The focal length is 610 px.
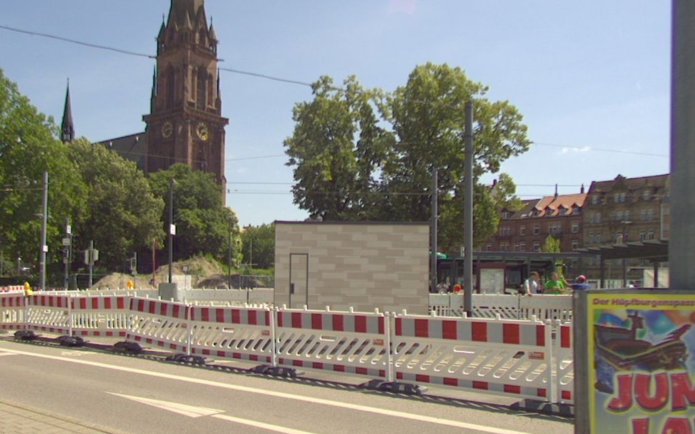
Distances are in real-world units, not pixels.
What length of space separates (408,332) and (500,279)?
24004 millimetres

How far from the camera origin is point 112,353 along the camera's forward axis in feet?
40.3

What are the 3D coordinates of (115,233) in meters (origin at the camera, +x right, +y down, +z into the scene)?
(-23.96, 1.56, 60.89)

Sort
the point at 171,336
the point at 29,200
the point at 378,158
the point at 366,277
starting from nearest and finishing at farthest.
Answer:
the point at 366,277 → the point at 171,336 → the point at 29,200 → the point at 378,158

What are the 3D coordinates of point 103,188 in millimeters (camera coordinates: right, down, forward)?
(-25064, -2960, 60733)

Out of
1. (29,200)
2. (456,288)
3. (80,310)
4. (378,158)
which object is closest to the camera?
(80,310)

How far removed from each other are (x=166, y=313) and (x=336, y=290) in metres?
4.48

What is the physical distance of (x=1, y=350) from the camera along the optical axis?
39.5 ft

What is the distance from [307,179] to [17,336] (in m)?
40.5

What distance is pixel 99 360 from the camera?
36.0 ft

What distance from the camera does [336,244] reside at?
14.8 meters

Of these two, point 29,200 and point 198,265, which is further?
point 198,265

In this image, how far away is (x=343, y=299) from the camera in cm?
1470

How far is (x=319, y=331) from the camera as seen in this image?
31.6 ft

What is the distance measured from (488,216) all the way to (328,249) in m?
41.7

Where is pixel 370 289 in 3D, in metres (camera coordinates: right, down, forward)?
(0.53, 1.67, 14.74)

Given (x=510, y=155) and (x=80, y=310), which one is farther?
(x=510, y=155)

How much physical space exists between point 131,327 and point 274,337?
660 centimetres

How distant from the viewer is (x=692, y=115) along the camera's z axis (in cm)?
222

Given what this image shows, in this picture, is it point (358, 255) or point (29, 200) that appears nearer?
point (358, 255)

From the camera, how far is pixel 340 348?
47.4ft

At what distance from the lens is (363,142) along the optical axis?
61011mm

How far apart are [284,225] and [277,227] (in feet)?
3.68
